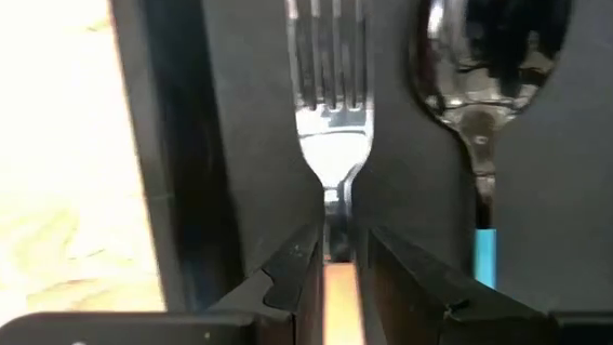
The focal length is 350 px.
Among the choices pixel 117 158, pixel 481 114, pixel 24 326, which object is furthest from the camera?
pixel 117 158

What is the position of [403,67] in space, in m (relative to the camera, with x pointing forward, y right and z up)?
(0.111, 0.031, 0.033)

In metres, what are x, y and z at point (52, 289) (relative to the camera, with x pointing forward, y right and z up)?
(0.141, -0.104, -0.048)

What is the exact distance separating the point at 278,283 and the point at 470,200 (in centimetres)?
7.7

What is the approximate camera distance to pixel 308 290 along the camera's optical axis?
0.08 metres

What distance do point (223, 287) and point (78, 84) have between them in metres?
0.09

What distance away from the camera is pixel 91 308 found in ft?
0.46

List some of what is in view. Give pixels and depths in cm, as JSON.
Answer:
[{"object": "fork", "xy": [331, 123], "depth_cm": 11.3}, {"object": "spoon", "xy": [488, 80], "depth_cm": 10.3}]

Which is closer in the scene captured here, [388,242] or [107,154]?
[388,242]

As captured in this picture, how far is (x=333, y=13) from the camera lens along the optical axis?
0.358 feet

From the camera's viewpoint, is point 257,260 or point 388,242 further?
point 257,260

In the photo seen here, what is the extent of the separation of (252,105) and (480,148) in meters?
0.08

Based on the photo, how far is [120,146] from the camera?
12.9cm

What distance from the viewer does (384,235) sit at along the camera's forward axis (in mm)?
92

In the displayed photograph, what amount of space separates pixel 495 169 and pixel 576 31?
4.7 cm

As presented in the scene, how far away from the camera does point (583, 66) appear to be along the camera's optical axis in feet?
0.35

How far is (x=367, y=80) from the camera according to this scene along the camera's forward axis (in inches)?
4.37

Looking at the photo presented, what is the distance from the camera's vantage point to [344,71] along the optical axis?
0.11 metres
